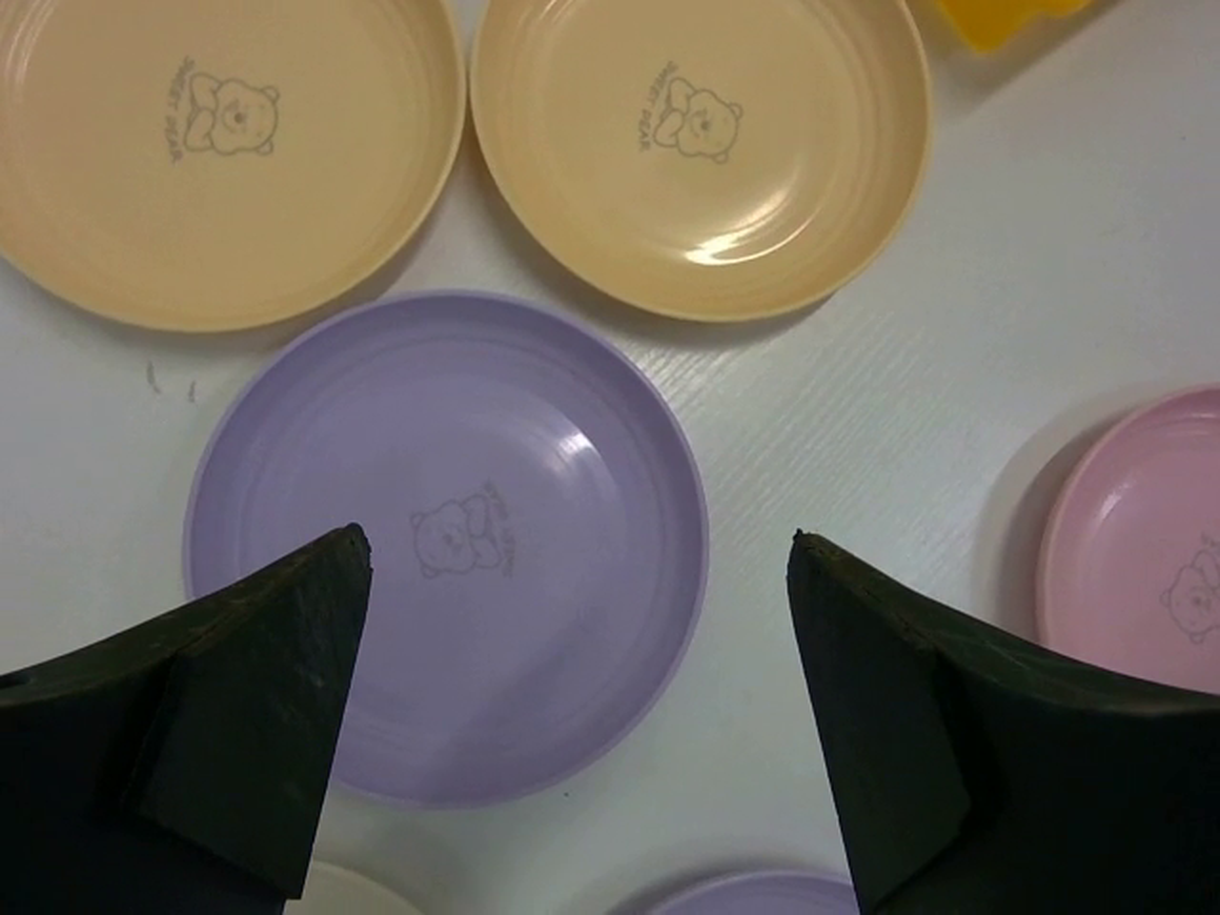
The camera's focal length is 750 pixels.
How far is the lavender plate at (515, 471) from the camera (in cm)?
29.3
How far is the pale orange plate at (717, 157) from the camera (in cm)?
32.4
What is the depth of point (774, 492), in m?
0.329
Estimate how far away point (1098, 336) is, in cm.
35.5
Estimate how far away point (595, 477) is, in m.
0.316
